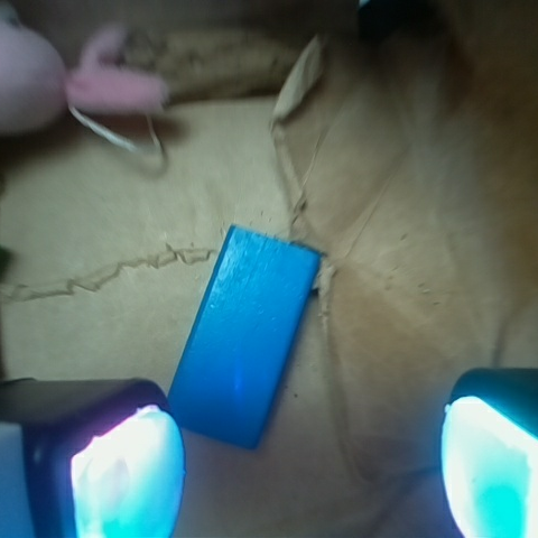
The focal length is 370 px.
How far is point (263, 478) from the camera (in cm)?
11.4
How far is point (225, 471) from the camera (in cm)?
11.3
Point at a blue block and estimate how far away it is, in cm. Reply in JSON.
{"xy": [235, 353], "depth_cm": 10.7}
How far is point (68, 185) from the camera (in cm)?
12.0
